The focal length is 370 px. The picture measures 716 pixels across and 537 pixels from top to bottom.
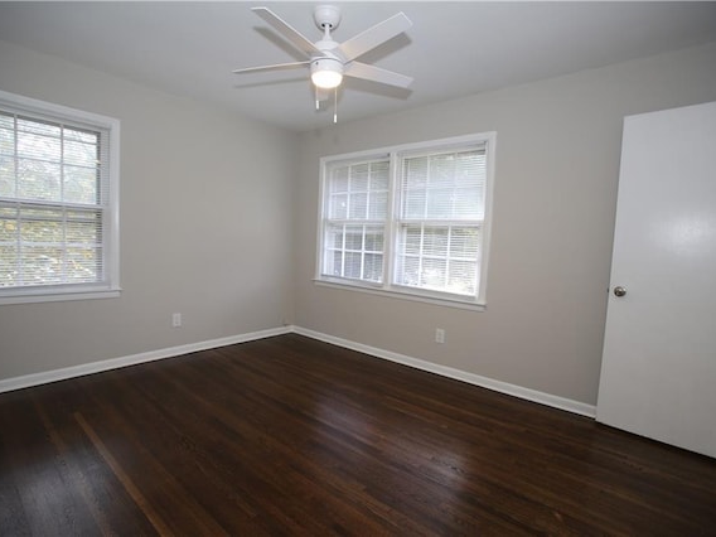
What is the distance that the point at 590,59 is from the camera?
2.59 meters

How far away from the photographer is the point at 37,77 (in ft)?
8.84

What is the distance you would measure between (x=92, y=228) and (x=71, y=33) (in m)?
1.47

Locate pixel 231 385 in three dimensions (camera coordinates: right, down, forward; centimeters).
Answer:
(-106, 97, 302)

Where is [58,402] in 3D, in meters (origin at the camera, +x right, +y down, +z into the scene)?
(-2.14, 0.96, 2.55)

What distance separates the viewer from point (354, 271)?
14.1ft

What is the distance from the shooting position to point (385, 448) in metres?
2.24

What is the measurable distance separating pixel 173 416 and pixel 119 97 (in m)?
2.69

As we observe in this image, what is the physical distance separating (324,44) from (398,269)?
2.42 metres

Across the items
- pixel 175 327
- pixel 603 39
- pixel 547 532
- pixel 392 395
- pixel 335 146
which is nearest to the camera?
pixel 547 532

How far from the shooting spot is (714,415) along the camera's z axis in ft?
7.48

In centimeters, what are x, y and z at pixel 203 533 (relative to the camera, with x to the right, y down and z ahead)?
(-65, 111, 152)

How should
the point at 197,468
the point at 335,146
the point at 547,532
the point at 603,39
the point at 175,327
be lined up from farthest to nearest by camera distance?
1. the point at 335,146
2. the point at 175,327
3. the point at 603,39
4. the point at 197,468
5. the point at 547,532

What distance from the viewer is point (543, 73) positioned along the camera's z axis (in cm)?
282

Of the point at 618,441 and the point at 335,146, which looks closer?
the point at 618,441

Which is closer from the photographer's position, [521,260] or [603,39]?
[603,39]

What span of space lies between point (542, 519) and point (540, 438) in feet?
2.64

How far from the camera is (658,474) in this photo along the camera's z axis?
6.99 ft

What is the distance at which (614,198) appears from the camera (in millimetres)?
2667

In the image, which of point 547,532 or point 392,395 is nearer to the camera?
point 547,532

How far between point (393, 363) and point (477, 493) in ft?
6.30

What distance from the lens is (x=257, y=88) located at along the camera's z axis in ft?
10.6

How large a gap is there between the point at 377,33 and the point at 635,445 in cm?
289
